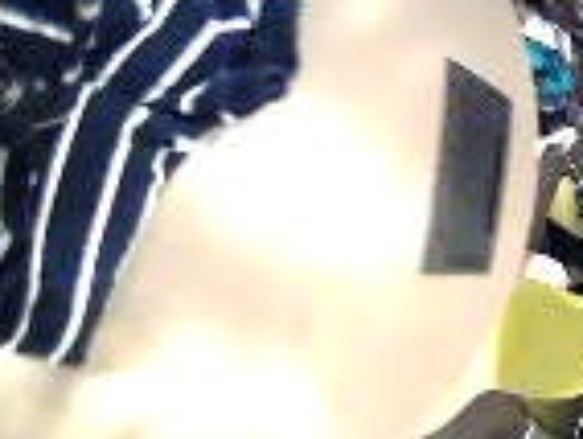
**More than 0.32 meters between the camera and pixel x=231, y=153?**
nope

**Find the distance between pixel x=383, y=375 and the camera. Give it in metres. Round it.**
0.29

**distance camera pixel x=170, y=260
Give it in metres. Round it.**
0.20

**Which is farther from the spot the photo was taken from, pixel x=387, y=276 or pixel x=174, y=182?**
pixel x=387, y=276

